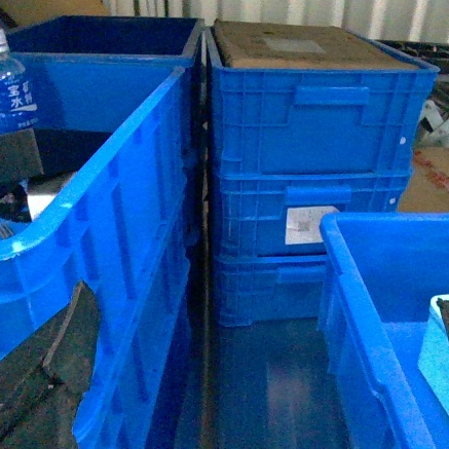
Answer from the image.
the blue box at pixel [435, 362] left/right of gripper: right
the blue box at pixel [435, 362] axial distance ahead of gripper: 0.235m
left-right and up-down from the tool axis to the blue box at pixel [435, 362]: 0.211m right, then 0.307m down
